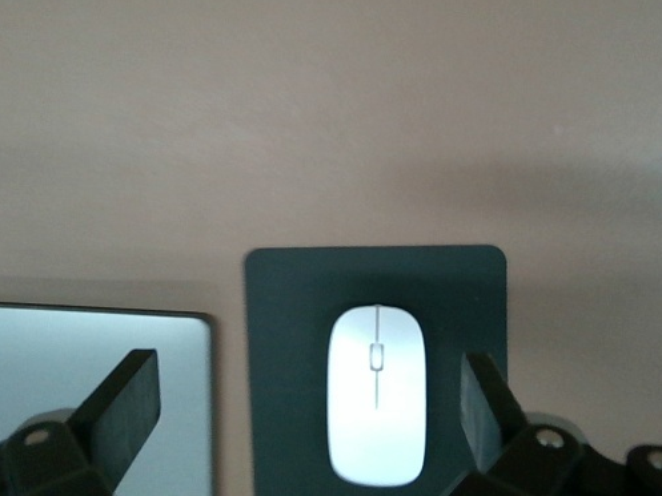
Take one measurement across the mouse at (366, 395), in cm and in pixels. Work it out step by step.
Actual size ≈ 5.9 cm
Edges: (327, 395), (425, 395)
Size in pixels = 425 − 327 = 98 px
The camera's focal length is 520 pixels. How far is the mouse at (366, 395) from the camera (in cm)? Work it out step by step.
Distance = focal length × actual size / size in pixels = 520 × 5.9 / 98 = 31.3 cm
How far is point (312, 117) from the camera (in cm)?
32.2
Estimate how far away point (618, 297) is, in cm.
31.0
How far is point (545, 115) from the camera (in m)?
0.309
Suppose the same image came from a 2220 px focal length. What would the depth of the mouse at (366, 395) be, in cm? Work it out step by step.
Distance = focal length × actual size / size in pixels = 2220 × 5.9 / 98 = 133.7 cm
